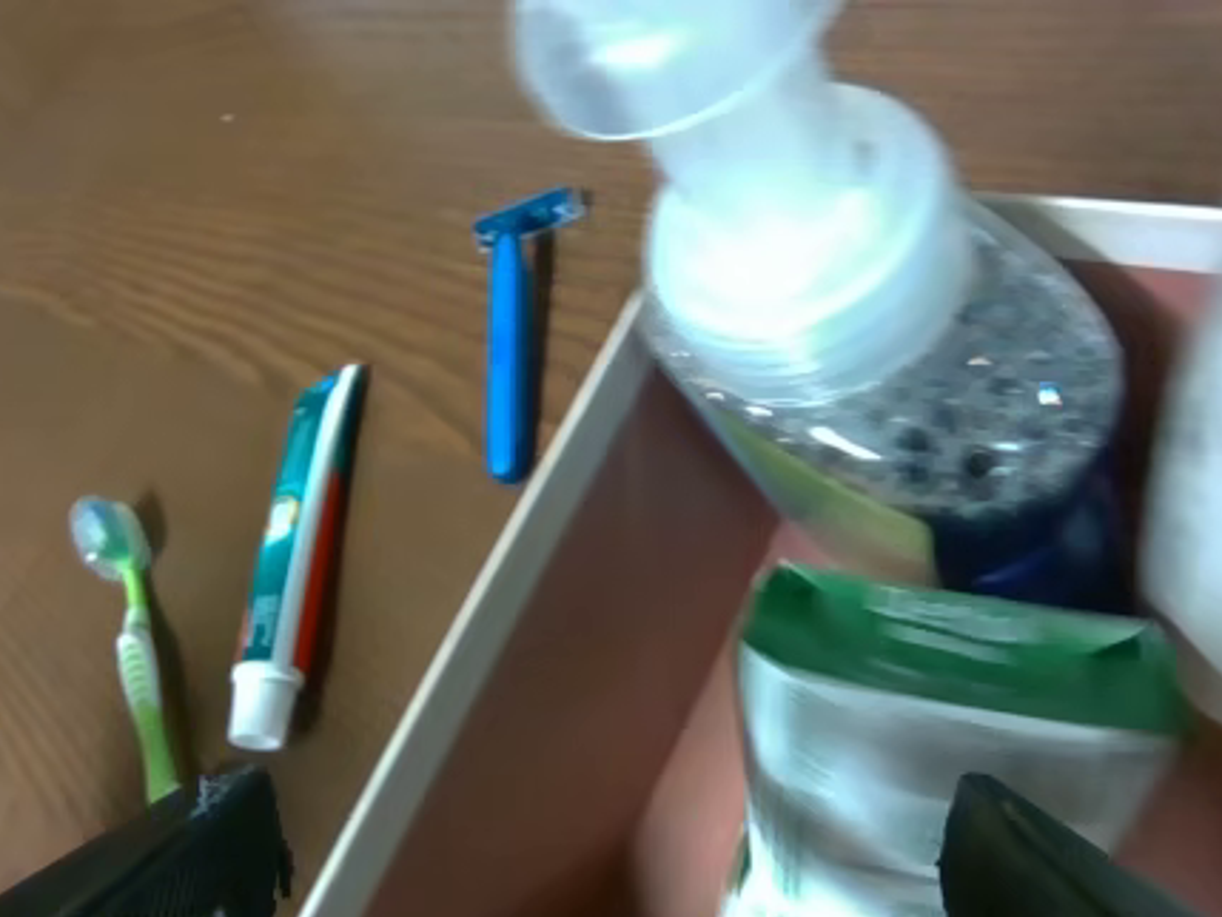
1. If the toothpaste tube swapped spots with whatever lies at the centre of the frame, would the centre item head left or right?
left
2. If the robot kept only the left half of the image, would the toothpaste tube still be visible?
yes
